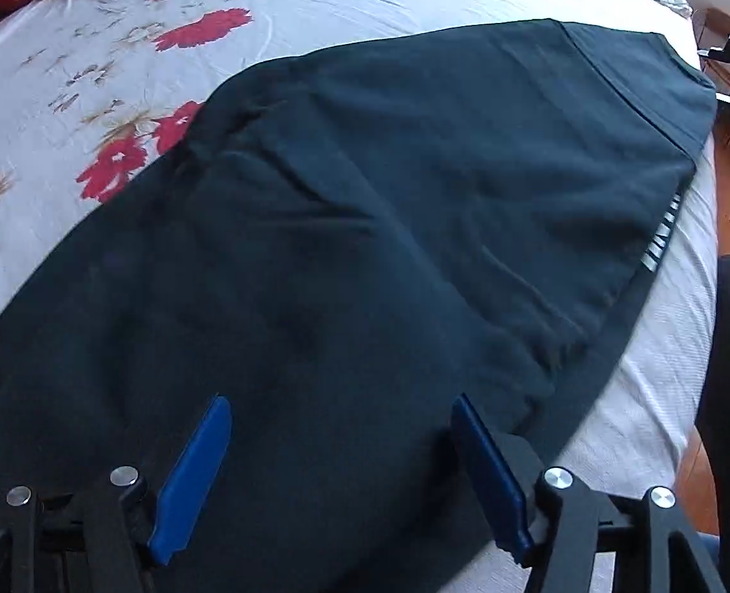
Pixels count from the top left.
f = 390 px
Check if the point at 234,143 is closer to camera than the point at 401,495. no
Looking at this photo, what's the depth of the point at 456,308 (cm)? Its depth is about 16.9 centimetres.
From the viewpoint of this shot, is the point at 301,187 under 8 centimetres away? no
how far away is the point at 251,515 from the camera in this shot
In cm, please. The depth is 12.5 centimetres.
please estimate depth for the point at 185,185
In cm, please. About 18.9 centimetres from the camera.
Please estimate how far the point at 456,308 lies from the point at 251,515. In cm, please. 12.0 centimetres
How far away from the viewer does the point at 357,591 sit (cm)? The depth is 12.1 centimetres.
